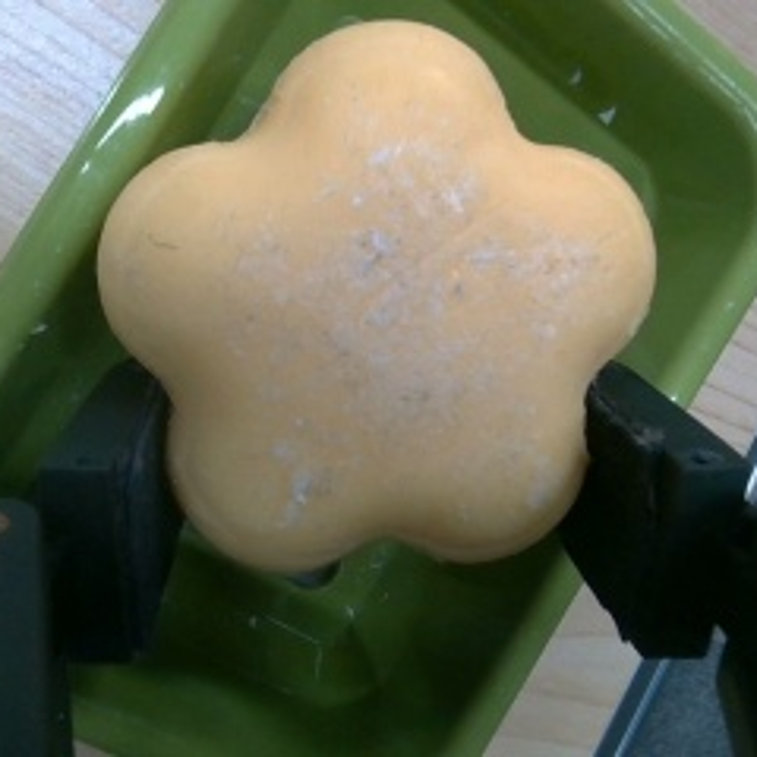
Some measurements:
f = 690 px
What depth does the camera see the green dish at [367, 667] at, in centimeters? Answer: 12.2
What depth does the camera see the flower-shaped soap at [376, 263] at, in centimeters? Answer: 6.9
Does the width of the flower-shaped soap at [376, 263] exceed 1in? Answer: yes
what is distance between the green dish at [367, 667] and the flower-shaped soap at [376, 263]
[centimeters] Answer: 8.2
